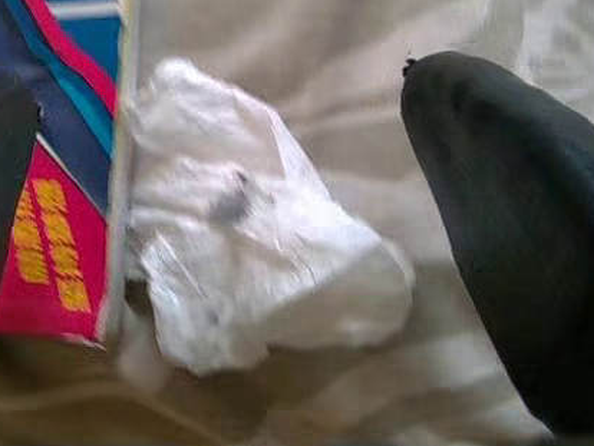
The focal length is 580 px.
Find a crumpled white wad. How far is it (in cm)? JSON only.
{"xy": [250, 237], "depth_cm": 11.3}
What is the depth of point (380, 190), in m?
0.134
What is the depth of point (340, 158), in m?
0.135
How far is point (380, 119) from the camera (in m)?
0.136
